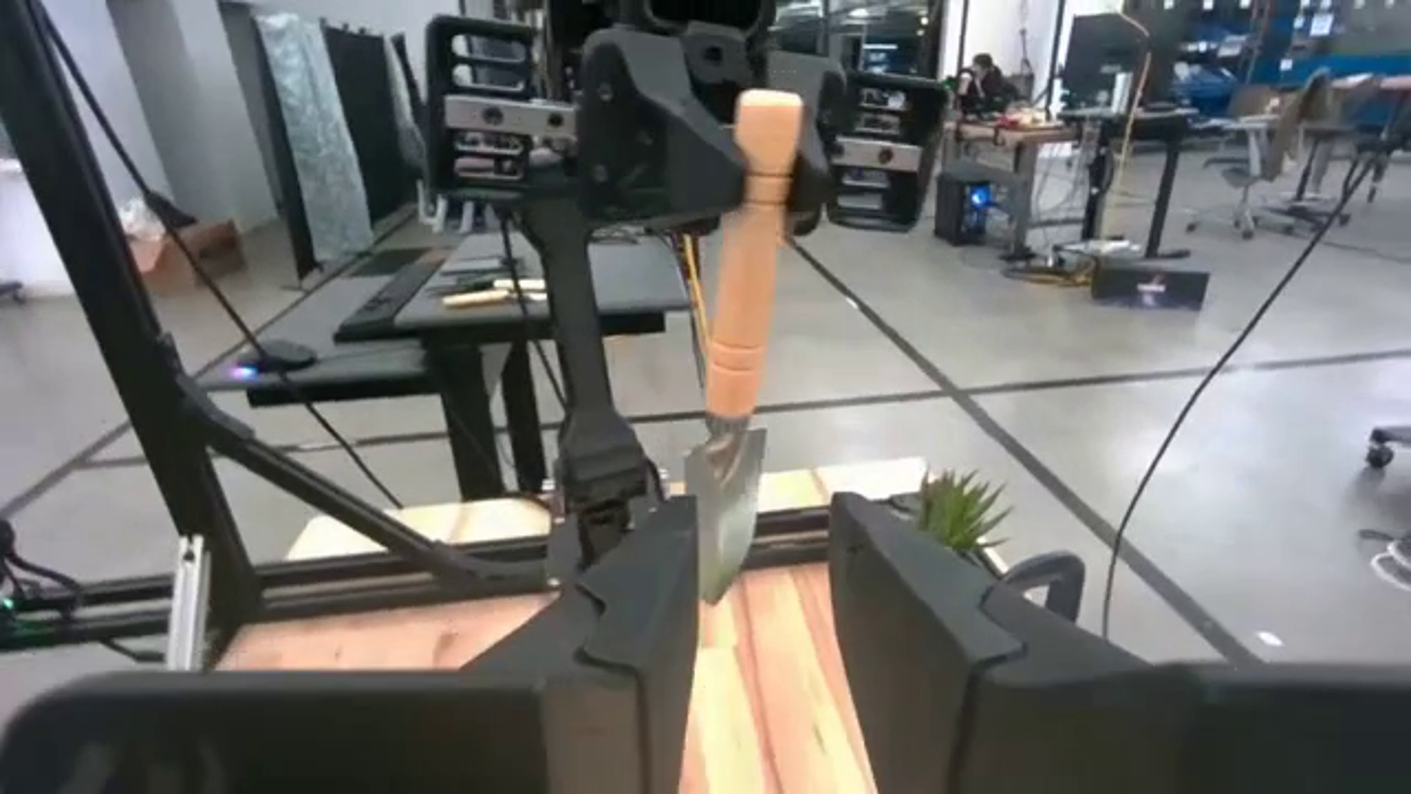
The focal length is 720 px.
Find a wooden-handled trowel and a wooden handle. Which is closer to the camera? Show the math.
Wooden-handled trowel: at (728, 459), depth ≈ 23.7 cm
Wooden handle: at (766, 109), depth ≈ 18.1 cm
Compare the depths: 18.1 < 23.7
Answer: wooden handle
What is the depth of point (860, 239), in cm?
571.6
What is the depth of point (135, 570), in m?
2.213
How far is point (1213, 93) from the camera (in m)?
5.369
